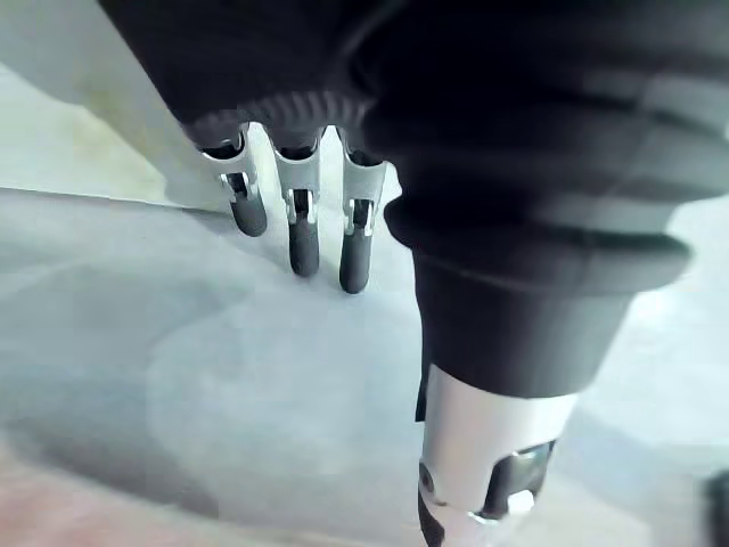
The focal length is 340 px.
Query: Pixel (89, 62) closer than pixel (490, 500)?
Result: No.
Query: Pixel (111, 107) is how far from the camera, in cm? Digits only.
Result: 14
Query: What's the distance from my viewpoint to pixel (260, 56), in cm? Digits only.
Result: 6
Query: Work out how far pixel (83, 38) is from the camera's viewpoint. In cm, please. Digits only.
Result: 12
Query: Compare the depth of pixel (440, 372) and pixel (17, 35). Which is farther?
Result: pixel (17, 35)
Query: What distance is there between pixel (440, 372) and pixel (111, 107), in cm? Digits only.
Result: 16
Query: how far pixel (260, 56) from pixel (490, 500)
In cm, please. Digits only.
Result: 10
